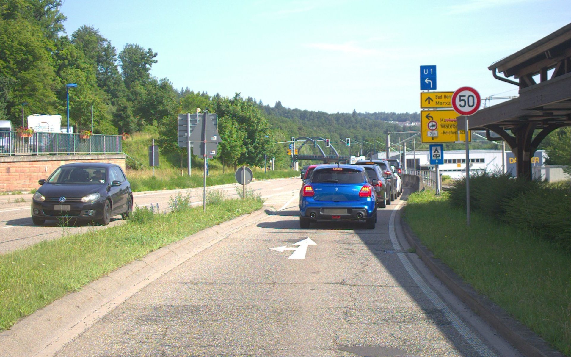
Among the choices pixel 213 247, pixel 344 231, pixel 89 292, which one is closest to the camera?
pixel 89 292

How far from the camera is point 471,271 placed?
1220 centimetres

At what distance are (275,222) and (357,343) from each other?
53.6ft

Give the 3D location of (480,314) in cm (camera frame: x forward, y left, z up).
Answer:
(991, -192, -134)

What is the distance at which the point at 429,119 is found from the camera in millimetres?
36228

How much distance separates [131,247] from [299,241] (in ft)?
17.1

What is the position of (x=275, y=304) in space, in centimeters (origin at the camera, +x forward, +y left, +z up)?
(1053, 8, -133)

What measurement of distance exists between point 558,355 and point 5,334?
4120 mm

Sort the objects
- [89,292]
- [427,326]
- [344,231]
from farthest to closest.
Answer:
[344,231] > [89,292] > [427,326]

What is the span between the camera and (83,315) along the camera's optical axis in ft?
31.0

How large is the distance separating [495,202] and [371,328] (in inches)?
538

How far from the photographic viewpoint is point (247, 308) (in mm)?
10237

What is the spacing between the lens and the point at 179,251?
15.5m

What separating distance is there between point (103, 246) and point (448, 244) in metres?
5.30

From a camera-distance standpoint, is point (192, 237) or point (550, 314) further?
point (192, 237)

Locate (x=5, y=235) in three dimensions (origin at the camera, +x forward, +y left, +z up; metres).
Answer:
(19.28, 5.26, -1.13)

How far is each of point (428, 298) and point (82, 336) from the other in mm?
4229

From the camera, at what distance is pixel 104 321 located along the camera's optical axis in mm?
9309

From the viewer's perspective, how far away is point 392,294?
11.5 meters

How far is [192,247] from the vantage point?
54.2ft

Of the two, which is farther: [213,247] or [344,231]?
[344,231]

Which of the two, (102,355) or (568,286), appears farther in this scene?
(568,286)

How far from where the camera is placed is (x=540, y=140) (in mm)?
30012
